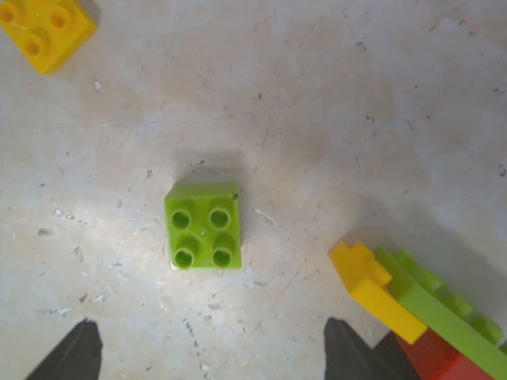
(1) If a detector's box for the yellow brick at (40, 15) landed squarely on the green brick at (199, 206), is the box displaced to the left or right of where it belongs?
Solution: right
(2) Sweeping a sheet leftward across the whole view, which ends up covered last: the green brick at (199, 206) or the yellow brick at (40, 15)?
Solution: the yellow brick
